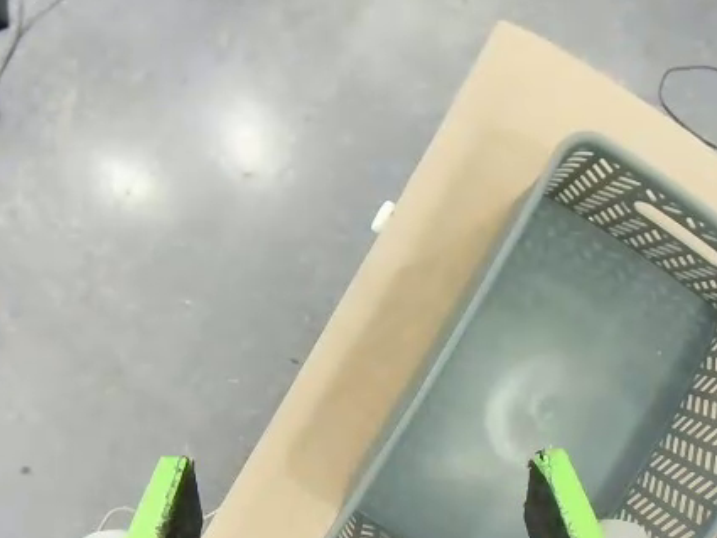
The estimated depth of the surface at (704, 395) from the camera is 16in.
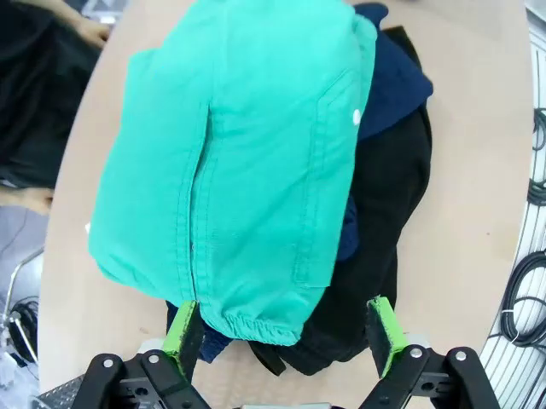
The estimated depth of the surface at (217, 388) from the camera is 13in.
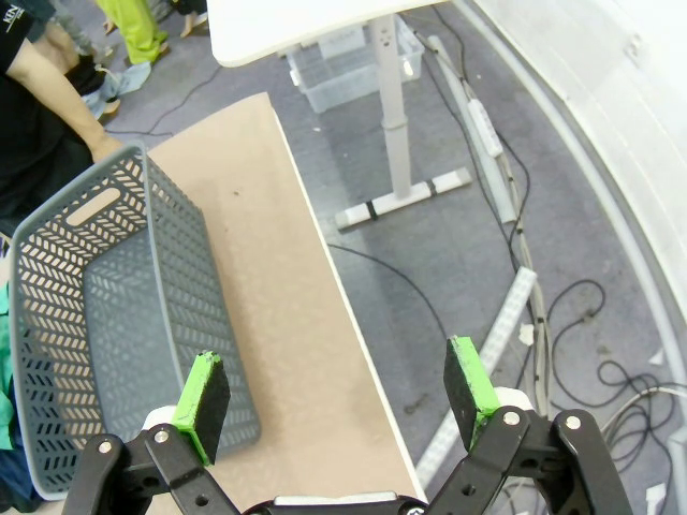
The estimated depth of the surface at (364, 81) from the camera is 58in.
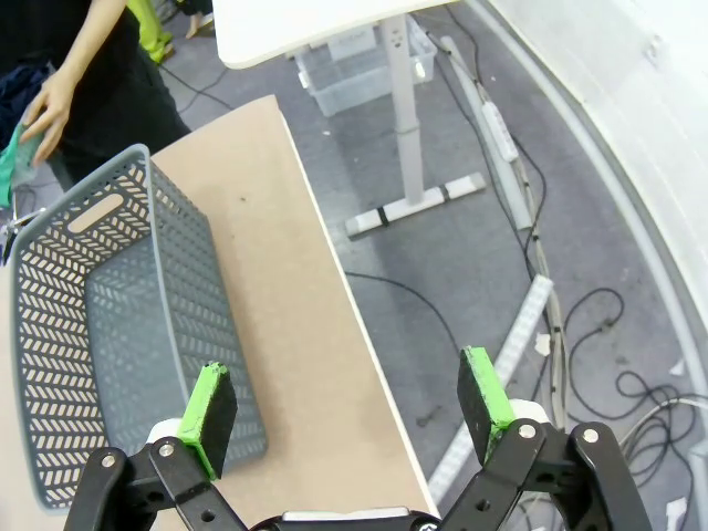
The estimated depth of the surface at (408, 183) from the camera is 47in.
